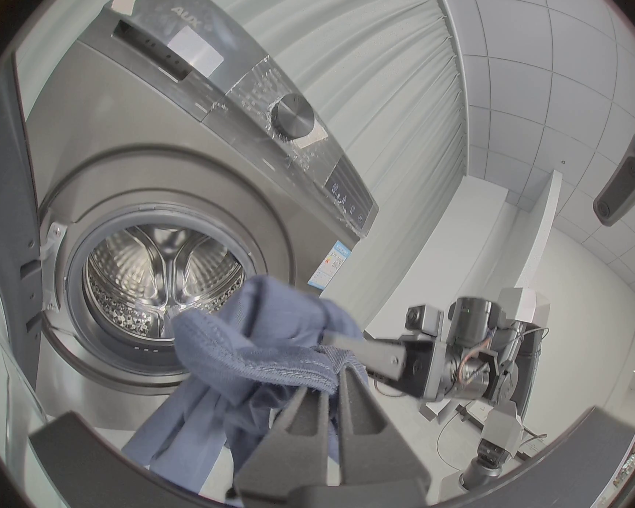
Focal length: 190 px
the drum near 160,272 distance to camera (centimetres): 46
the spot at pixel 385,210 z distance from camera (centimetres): 148
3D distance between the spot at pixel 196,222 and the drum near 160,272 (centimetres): 38
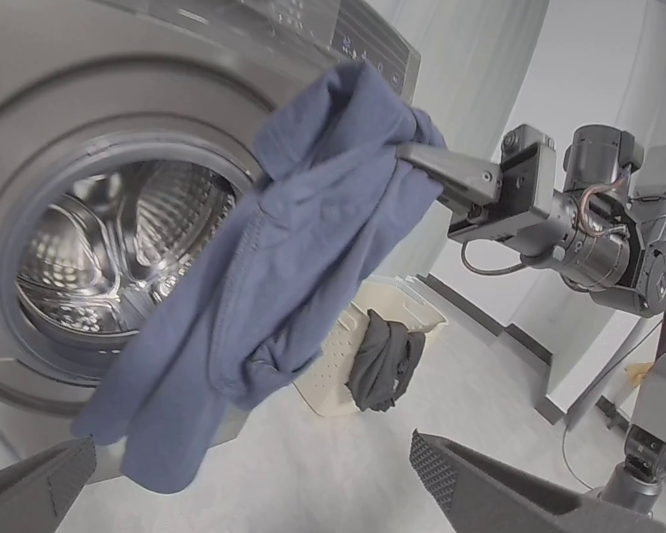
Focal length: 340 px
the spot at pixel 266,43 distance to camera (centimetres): 27
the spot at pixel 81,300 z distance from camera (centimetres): 52
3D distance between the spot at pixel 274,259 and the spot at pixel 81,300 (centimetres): 54
